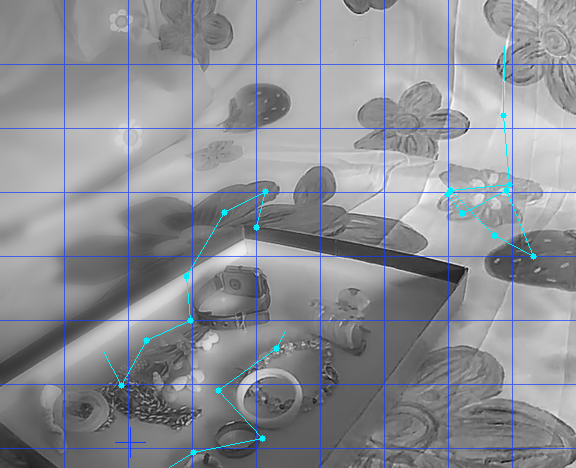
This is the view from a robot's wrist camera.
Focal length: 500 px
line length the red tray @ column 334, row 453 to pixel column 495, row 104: 52.3 cm.
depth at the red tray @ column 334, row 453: 19.1 cm.
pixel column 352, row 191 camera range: 54.6 cm.
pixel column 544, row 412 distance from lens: 22.8 cm.
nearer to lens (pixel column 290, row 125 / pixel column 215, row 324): Pixel column 215, row 324.
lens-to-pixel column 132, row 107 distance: 69.2 cm.
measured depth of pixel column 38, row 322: 38.0 cm.
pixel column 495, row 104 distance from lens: 57.5 cm.
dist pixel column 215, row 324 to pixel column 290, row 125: 42.7 cm.
